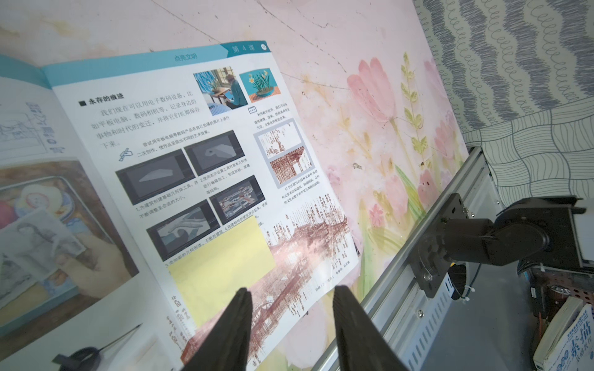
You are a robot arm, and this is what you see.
**Question:** To line the hand up with the book, how far left or right, and how far up or down? (Unit: m) Round it.
**Answer:** left by 0.09 and up by 0.04

**Question:** Please find the distance between the note and the gripper's fingertips. (Unit: m) Round it.
**Answer:** 0.10

**Question:** Along the approach axis only, how far from the fingertips to the book? (Unit: m) Round it.
**Answer:** 0.11

